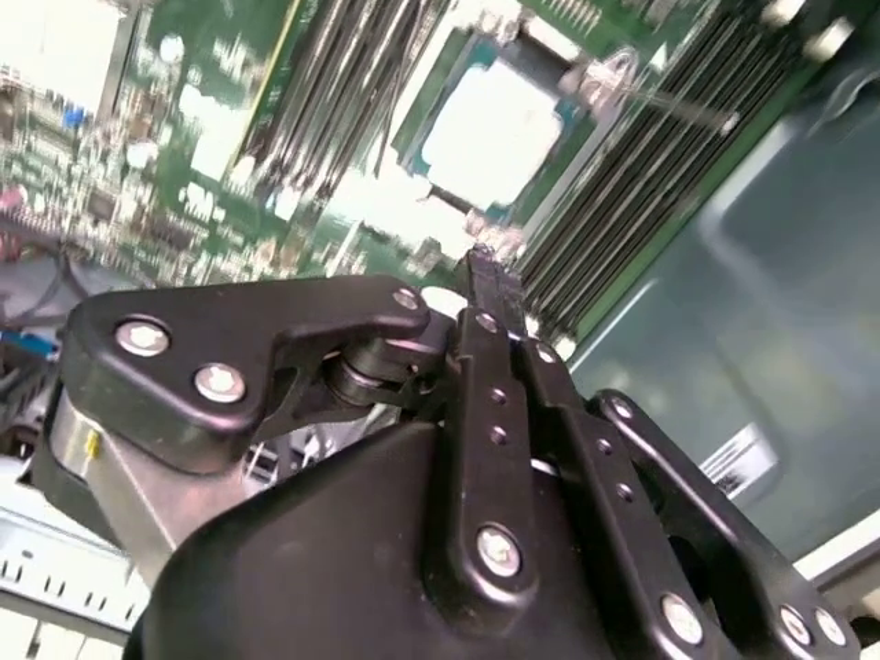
In the real world, how wide is the pale cpu?
A) 0.04m
B) 0.08m
A
Say the depth of the pale cpu.
A) 0.37m
B) 0.21m
B
